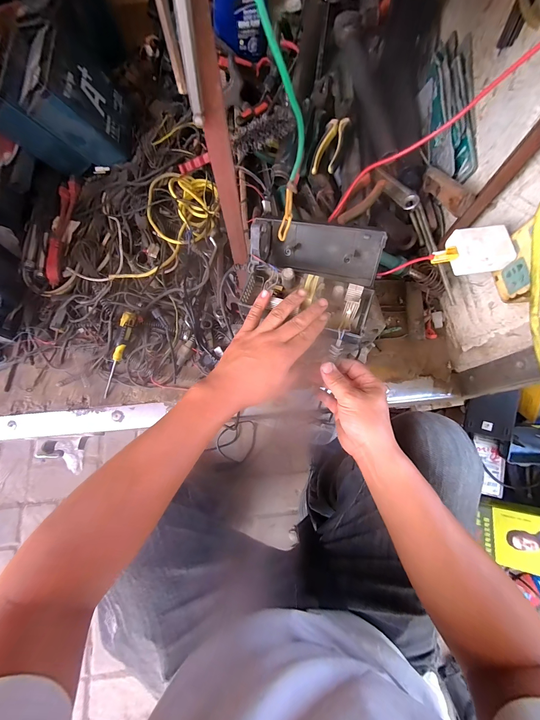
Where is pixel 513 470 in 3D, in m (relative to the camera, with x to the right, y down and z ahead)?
(0.586, 0.265, 0.657)

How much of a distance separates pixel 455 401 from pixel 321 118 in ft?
2.110

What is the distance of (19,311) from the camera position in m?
0.535

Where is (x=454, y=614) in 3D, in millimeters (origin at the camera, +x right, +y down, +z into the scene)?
(173, 238, 256)

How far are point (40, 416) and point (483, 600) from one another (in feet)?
2.248

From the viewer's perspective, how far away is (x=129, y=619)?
0.299m

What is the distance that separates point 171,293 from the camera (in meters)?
0.542

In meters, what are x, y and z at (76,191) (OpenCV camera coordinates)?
(-0.426, -0.371, 0.603)

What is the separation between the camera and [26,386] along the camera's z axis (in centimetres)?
52.1

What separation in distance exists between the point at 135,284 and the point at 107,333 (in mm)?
115

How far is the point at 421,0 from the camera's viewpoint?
416 mm

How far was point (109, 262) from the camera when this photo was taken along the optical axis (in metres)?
0.573

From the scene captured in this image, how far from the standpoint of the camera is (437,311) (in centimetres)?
53.5

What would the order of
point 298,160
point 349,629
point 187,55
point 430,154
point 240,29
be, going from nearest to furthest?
point 187,55
point 298,160
point 349,629
point 430,154
point 240,29

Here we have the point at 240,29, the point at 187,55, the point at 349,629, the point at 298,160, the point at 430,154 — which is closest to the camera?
the point at 187,55

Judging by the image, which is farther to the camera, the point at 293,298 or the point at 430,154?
the point at 430,154

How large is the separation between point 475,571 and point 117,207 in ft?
2.637

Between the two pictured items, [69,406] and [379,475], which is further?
[69,406]

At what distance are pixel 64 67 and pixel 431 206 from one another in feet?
2.379

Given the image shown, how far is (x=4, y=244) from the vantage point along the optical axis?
52.1cm

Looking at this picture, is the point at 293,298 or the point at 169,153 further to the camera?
the point at 169,153

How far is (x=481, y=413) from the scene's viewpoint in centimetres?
58.5

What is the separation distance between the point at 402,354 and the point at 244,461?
1.676 feet
